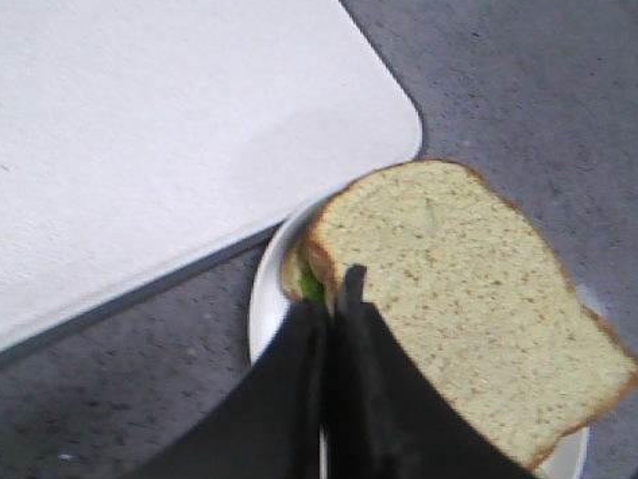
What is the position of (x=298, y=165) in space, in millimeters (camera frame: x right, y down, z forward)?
(-11, -41, 365)

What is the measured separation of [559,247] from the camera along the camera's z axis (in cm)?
42.8

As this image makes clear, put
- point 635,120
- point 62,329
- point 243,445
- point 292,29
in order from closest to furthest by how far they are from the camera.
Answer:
point 243,445
point 62,329
point 292,29
point 635,120

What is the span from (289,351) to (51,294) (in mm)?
211

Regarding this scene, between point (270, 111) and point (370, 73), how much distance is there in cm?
8.4

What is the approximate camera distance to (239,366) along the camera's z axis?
308mm

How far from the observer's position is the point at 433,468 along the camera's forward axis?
0.229 ft

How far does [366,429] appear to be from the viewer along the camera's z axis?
85 mm

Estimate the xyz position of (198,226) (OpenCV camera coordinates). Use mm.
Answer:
(-58, -7, 323)

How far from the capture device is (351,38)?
16.82 inches

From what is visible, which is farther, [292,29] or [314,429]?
[292,29]

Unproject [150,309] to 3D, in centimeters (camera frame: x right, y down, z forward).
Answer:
(-7.6, 3.1, 30.4)

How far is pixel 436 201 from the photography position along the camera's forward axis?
12.41 inches

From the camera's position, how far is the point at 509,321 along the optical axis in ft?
0.971

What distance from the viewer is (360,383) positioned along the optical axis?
0.309 feet

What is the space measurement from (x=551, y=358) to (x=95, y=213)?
0.703ft

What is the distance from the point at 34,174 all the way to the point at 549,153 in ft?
1.111

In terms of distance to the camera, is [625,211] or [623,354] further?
[625,211]

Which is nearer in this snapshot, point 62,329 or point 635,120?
point 62,329

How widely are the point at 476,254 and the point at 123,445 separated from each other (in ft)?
0.567

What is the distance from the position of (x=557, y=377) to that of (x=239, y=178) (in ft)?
0.591

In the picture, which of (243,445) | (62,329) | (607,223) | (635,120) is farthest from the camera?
(635,120)

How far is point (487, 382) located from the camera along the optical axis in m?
0.281
